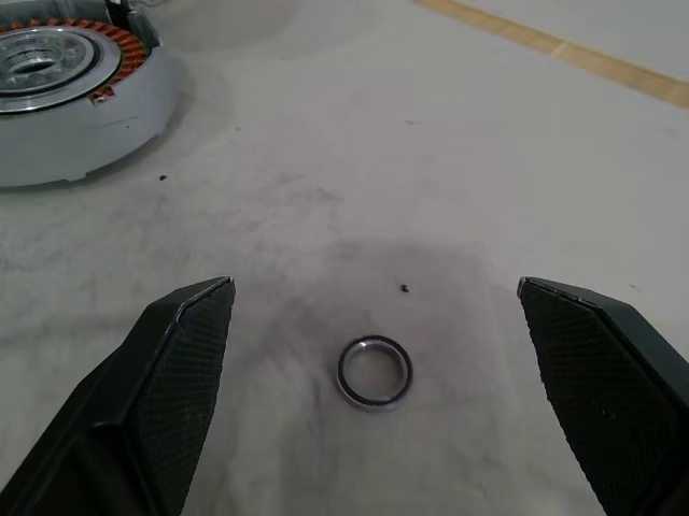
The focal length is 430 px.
<question>From where this photo was taken, how far away is the spot at (x=617, y=283)? Measure in millimeters.</question>
<answer>128 mm.</answer>
<question>Is the spot at (x=92, y=88) nearer the camera than the spot at (x=585, y=342), or is it the reverse?</question>
<answer>The spot at (x=585, y=342) sits closer.</answer>
<question>What's the distance from my viewpoint to the spot at (x=450, y=479)? Measure in millimeters.</question>
<answer>About 96 mm from the camera.</answer>
<question>Which is nearest the camera out of the spot at (x=277, y=249) and the spot at (x=163, y=139)?</question>
<answer>The spot at (x=277, y=249).</answer>
<question>How far apart, point to point, are the spot at (x=277, y=249) and the spot at (x=450, y=479)? Measure in millimeters.</question>
<answer>approx 79 mm</answer>
<question>For this image, determine the depth of the spot at (x=550, y=249). Measure in millimeters.</question>
<answer>Around 135 mm.</answer>
<question>How far from the spot at (x=550, y=249) is the spot at (x=585, y=342)? Measure in millimeters.</question>
<answer>They're about 66 mm apart.</answer>
